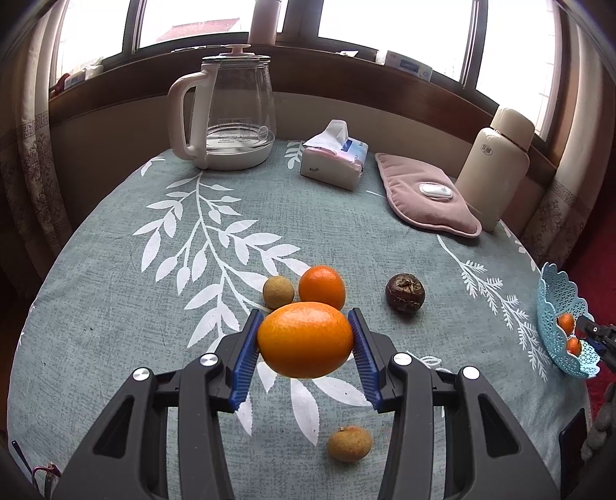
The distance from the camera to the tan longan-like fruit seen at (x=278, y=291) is 0.18 metres.
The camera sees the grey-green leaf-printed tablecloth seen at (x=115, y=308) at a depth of 0.15 metres.
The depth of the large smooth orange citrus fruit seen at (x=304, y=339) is 0.09 metres.
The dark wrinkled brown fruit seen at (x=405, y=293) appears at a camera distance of 0.20 metres.
